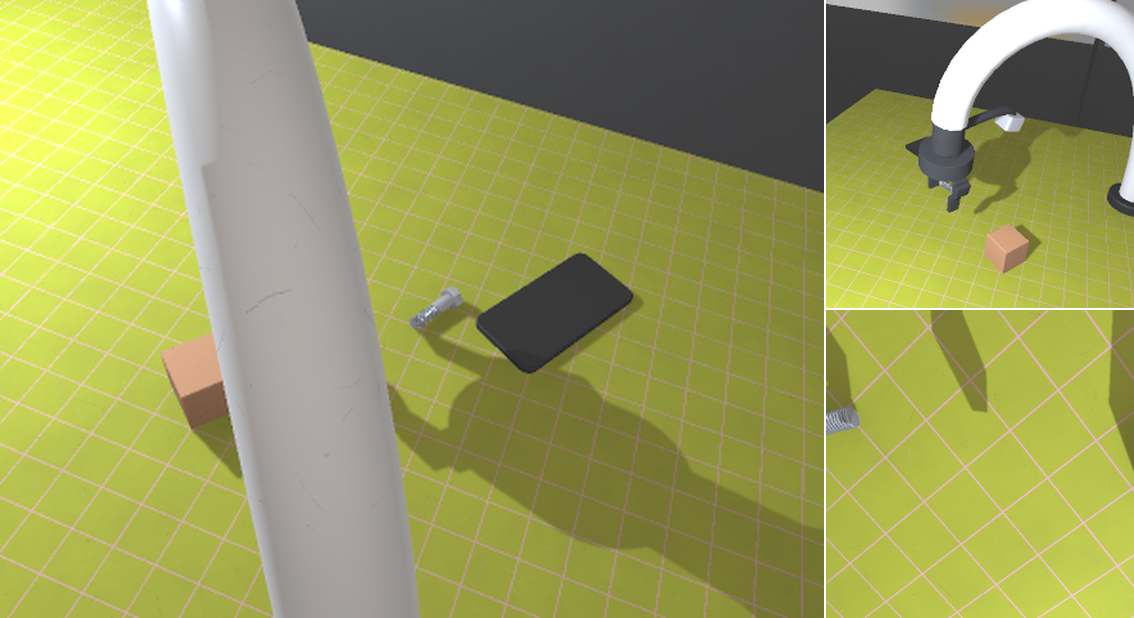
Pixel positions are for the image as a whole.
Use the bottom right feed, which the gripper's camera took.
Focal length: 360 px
i need the depth for point column 1130, row 319
A) 27.6 cm
B) 18.3 cm
B)
i need the depth for point column 1029, row 327
A) 9.0 cm
B) 19.6 cm
B)
i need the depth for point column 944, row 398
A) 31.6 cm
B) 21.2 cm
B)
i need the depth for point column 889, row 337
A) 43.4 cm
B) 21.4 cm
B)
